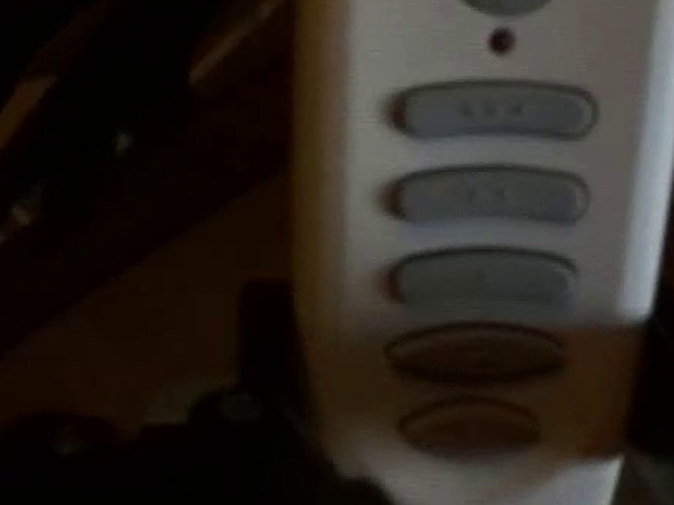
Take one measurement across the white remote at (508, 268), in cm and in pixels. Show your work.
Actual size ≈ 4.9 cm
Edge pixels: (296, 244), (655, 285)
Size in pixels = √((655 − 296)² + (285 − 244)²) = 361 px
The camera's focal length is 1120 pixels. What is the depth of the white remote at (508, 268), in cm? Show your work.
Depth = focal length × actual size ÷ size in pixels = 1120 × 4.9 ÷ 361 = 15.2 cm
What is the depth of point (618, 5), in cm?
13.9
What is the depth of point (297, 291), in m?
0.154
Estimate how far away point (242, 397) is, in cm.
12.7
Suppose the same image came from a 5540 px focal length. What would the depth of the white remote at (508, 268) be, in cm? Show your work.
Depth = focal length × actual size ÷ size in pixels = 5540 × 4.9 ÷ 361 = 75.2 cm
